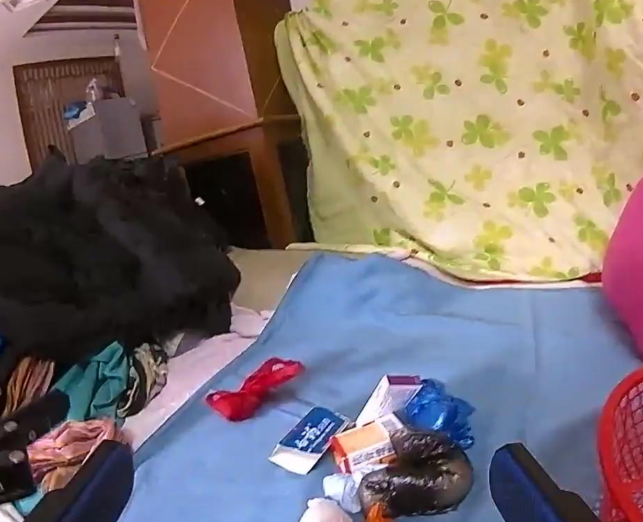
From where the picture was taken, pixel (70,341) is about 66.5 cm away.
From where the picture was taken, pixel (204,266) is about 88.5 cm away.
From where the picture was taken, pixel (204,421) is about 60.1 cm away.
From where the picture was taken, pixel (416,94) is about 111.6 cm away.
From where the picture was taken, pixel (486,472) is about 40.0 cm away.
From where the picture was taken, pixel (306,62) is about 119.9 cm away.
